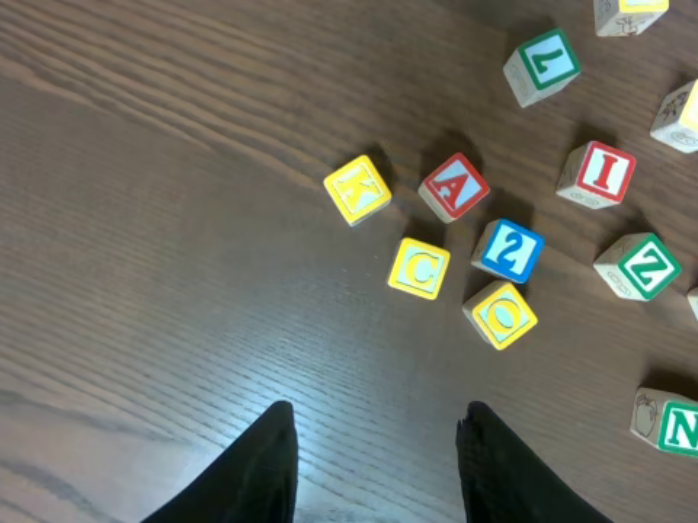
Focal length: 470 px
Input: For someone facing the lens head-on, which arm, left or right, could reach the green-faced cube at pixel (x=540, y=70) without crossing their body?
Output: left
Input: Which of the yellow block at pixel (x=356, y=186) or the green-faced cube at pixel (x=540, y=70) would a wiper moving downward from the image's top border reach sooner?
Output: the green-faced cube
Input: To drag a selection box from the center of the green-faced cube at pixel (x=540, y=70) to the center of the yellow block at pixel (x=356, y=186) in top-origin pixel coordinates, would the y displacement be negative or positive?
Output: positive
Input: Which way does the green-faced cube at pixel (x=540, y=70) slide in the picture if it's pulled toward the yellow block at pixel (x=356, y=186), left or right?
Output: left
